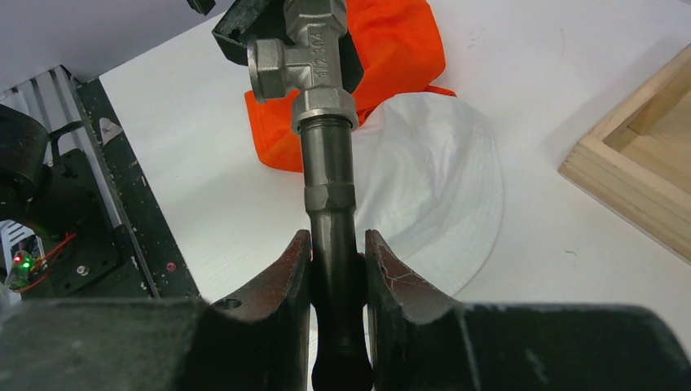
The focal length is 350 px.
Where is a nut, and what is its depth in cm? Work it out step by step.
Position in the image: (320, 101)
Opposite edges: (292, 111), (354, 106)
Span in pixels = √((354 - 292)² + (111 - 106)²) = 62 px
True span ≈ 2.2 cm
Depth = focal length × true span / span in pixels = 350 × 2.2 / 62 = 12.4 cm
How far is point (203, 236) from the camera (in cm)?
37.8
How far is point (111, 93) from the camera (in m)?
0.516
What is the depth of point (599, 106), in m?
0.399
